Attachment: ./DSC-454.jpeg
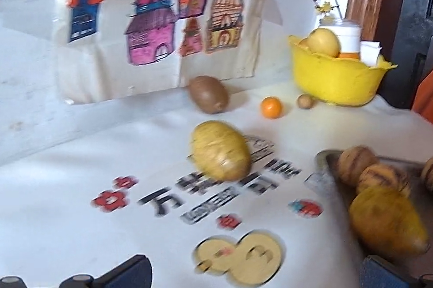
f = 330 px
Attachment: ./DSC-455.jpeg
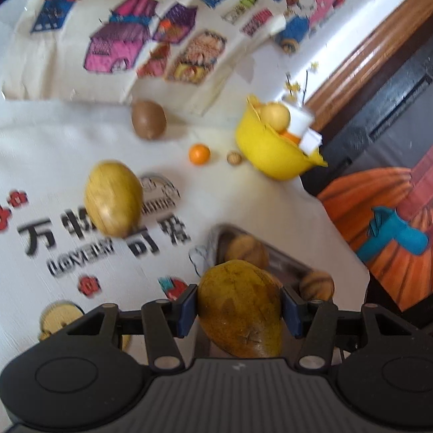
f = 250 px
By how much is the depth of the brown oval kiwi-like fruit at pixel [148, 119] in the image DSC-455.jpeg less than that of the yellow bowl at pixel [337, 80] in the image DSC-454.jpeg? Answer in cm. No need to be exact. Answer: 25cm
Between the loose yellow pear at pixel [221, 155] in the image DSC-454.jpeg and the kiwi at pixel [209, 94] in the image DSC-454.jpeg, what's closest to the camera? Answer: the loose yellow pear
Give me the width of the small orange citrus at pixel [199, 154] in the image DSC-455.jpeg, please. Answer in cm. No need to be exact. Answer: approx. 3cm
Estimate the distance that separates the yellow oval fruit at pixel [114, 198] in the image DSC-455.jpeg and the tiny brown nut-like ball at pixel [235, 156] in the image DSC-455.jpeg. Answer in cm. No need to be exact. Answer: approx. 30cm
